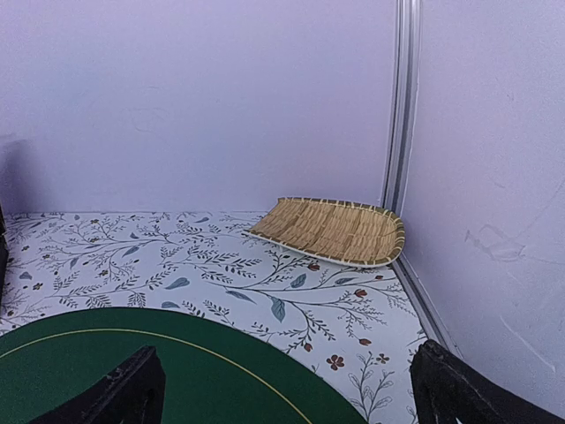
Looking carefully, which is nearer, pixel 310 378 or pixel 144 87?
pixel 310 378

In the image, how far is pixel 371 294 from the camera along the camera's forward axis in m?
0.333

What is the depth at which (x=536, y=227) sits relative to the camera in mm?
195

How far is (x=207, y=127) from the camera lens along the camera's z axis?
0.466 metres

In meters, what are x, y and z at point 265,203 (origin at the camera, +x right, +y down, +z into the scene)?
(-0.033, -0.011, 0.524)

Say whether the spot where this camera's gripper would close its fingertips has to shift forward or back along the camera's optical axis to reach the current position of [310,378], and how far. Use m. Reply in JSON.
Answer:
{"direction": "forward", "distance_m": 0.139}

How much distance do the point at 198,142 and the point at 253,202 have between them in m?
0.141

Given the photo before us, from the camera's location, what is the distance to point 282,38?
1.338 ft

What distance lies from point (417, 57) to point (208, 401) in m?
0.513

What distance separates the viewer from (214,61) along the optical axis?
1.381 feet

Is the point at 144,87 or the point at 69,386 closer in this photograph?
the point at 69,386

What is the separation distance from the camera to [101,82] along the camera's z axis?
0.422m

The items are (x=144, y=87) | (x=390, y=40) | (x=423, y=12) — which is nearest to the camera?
(x=423, y=12)

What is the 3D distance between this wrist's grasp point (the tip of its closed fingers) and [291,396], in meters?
0.159

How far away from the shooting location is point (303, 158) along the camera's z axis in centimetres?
49.1

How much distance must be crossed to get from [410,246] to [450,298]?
0.458 ft

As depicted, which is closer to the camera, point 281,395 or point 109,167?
point 281,395

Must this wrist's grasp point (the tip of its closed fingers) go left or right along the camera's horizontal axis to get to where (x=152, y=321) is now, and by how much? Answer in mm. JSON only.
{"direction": "left", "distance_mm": 141}

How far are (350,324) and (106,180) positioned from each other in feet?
1.588

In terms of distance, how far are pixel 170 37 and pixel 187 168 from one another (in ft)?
0.730

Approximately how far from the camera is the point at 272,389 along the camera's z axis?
22.2cm

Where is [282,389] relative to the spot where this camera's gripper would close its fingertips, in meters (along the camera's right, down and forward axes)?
(-0.003, 0.098, 0.129)

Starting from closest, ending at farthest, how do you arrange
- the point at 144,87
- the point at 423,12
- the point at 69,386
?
the point at 69,386 < the point at 423,12 < the point at 144,87

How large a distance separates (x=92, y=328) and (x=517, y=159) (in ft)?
1.512

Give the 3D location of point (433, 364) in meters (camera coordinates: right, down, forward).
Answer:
(0.048, 0.050, 0.080)

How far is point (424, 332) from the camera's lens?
0.902 feet

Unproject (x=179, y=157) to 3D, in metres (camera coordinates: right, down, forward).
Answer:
(-0.177, -0.089, 0.486)
